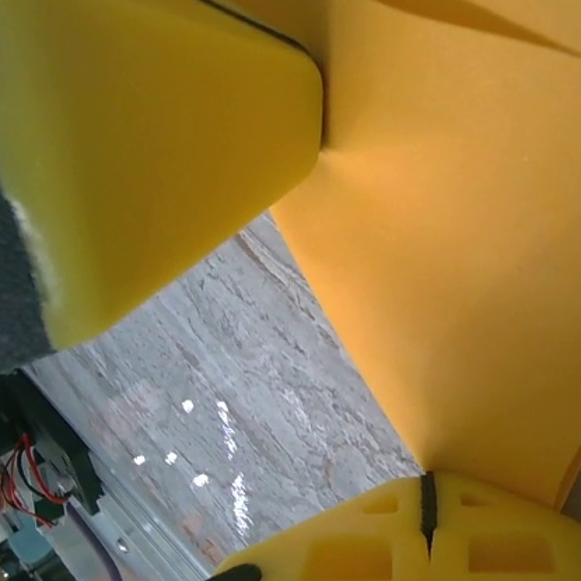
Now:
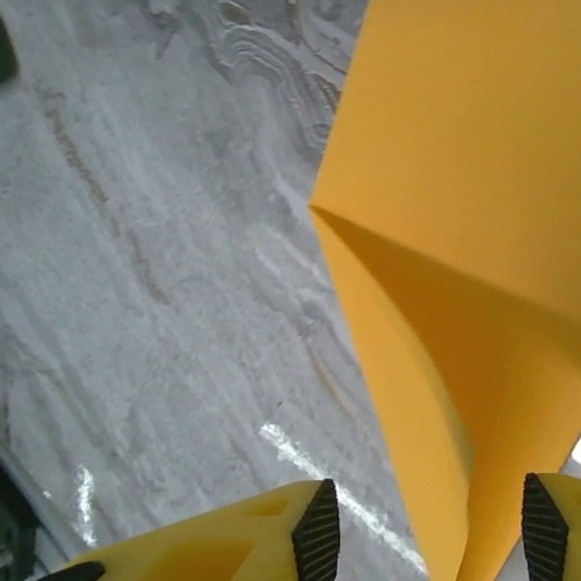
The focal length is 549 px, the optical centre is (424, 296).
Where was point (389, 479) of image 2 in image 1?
[356, 377]
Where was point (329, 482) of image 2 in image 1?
on the gripper
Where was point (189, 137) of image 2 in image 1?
out of view
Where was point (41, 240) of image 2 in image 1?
out of view
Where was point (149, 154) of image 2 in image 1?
out of view
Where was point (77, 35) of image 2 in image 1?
out of view
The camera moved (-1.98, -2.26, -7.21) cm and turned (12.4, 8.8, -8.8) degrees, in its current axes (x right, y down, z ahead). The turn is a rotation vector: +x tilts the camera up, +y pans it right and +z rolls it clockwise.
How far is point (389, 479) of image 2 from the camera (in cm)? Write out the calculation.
Same point in image 1: (356, 377)
Lens distortion: small
With the camera's turn undone = (356, 377) rotated by (-12.4, -8.8, 8.8) degrees = (239, 490)
Shift in x = 239 - 389 = -150 px
Pixels from centre = 239 - 424 = -185 px
Depth = (focal length * move right - pixels from centre * move ahead) / shift = (549 * (-1.98) - (-185) * (-7.21)) / (-150) = (-1087.02 - 1333.85) / (-150) = -2420.87 / (-150) = 16.1 cm
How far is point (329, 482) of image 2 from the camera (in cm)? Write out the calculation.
Same point in image 1: it moves with the camera, so can't triangulate
Depth ~ 8.9 cm
